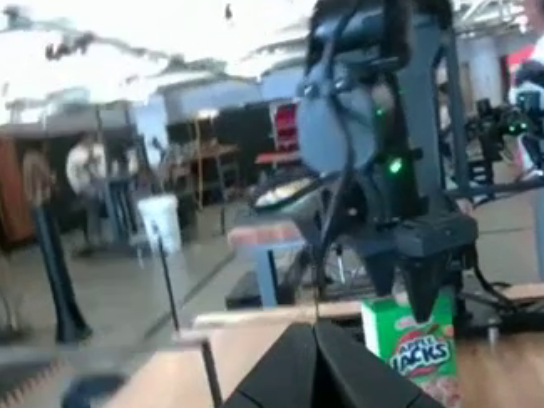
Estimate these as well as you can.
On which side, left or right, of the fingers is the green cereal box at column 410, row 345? Right
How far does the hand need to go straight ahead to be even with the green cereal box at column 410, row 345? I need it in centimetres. 32.5 centimetres
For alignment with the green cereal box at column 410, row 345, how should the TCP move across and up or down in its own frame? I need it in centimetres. Right: 11.4 centimetres, down: 18.2 centimetres
